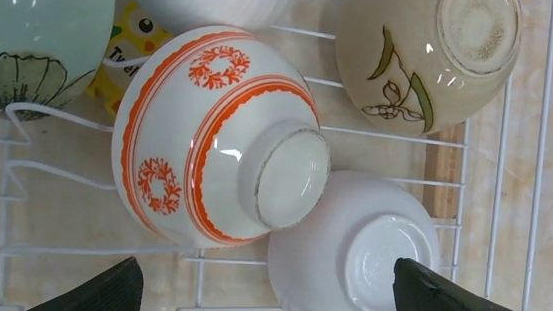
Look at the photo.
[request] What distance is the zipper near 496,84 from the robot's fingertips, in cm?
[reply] I can't tell, because I don't see any zipper.
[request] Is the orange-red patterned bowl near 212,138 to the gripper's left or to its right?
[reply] For the orange-red patterned bowl near 212,138, it's left.
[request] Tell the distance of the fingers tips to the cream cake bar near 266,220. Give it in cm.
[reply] I don't see the cream cake bar anywhere in the frame.
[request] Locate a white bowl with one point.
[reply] 353,255
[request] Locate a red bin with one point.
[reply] I don't see the red bin anywhere in the frame.
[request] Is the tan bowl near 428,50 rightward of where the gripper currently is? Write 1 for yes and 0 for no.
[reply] 1
